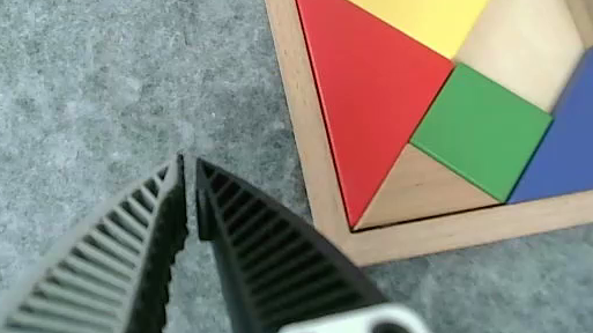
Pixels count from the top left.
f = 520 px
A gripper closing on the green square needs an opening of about 3.4 centimetres.
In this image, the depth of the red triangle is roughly 17.1 centimetres.
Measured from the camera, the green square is 16.7 centimetres away.
